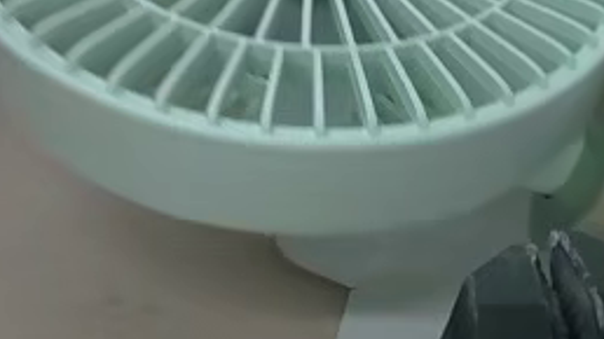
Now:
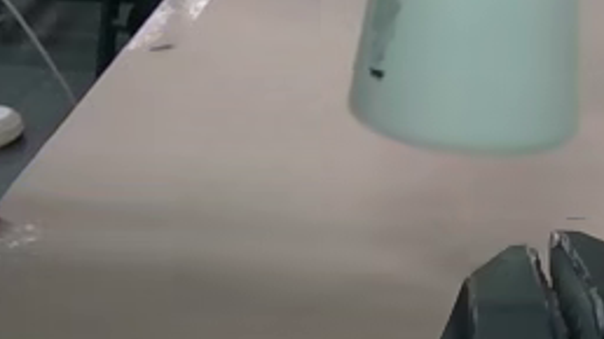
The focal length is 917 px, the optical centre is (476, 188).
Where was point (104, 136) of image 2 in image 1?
out of view
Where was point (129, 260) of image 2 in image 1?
out of view
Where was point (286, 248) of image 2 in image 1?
out of view
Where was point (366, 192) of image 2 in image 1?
out of view
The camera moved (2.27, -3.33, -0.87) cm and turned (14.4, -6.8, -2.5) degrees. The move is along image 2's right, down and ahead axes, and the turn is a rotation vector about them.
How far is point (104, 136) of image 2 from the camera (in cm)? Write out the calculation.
Same point in image 1: out of view, so can't triangulate
Depth ≈ 39.8 cm
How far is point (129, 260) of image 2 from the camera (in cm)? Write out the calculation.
Same point in image 1: out of view, so can't triangulate
Depth ≈ 33.2 cm
